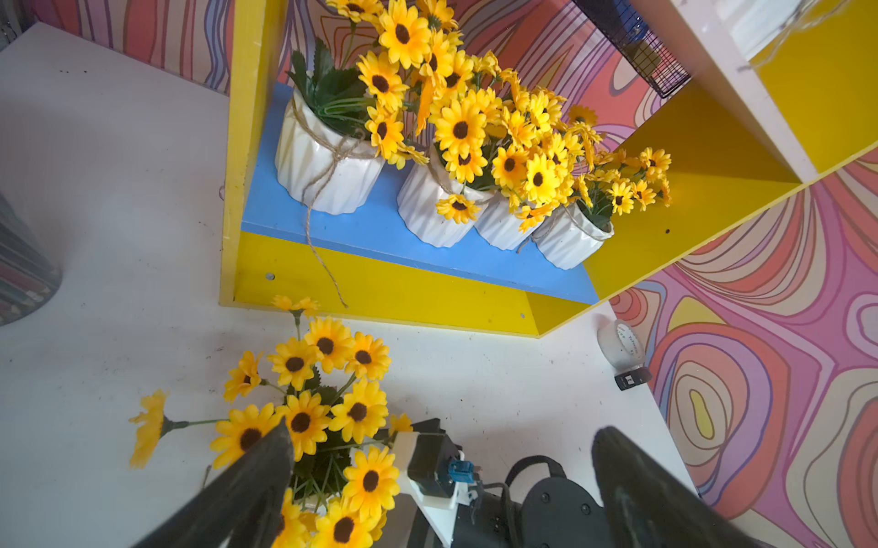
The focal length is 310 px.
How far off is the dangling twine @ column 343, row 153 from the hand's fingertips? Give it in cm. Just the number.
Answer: 21.6
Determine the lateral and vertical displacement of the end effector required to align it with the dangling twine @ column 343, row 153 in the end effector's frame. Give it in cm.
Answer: left by 7.8 and up by 5.6
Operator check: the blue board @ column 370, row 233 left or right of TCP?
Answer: left
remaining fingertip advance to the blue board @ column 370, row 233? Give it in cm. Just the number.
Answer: 22.8
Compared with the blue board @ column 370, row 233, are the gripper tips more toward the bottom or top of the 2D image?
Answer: bottom
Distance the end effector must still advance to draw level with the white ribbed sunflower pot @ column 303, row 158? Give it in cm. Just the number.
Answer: 19.6
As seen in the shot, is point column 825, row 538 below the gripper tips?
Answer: yes
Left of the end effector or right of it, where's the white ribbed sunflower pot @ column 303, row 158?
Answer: left
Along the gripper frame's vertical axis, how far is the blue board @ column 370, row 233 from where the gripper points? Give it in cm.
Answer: down by 2.0
